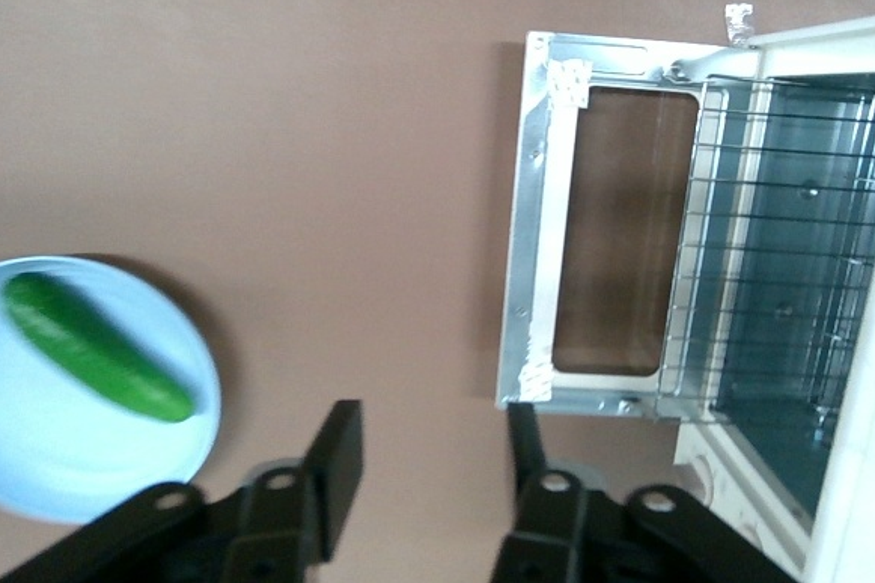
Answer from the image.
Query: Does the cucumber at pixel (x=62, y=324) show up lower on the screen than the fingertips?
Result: No.
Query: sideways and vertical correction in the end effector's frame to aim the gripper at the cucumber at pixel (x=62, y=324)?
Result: Shift 29.8cm to the left and 5.5cm down.
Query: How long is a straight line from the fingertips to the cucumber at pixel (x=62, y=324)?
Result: About 40.0cm straight-line.
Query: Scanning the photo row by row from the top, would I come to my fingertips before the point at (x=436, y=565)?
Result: Yes.
